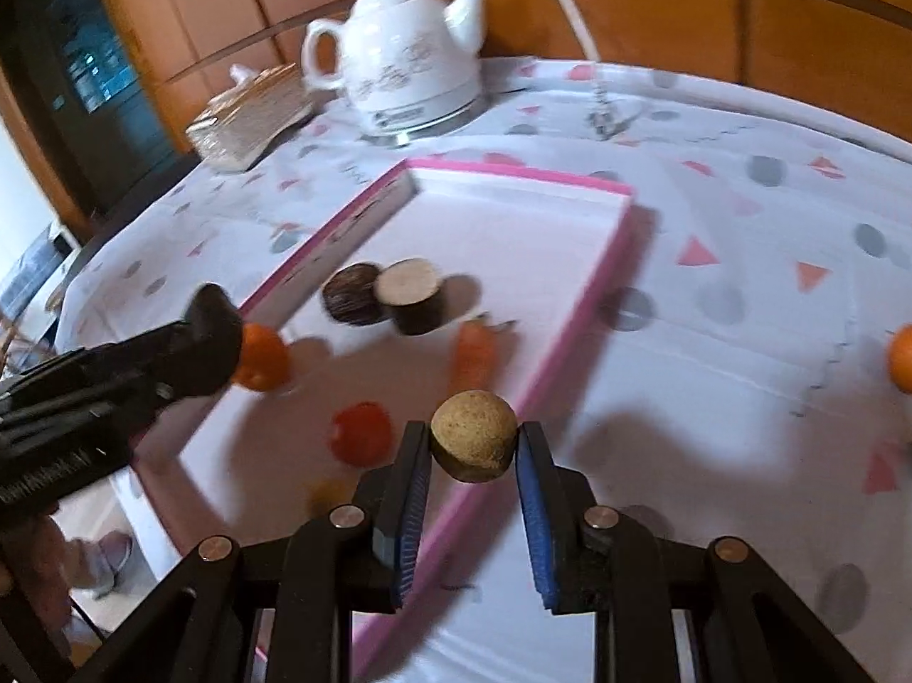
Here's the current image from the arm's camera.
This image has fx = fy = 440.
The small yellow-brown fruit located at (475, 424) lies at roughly eleven centimetres from the camera.
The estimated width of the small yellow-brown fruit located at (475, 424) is two centimetres.
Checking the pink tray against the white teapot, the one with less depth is the pink tray.
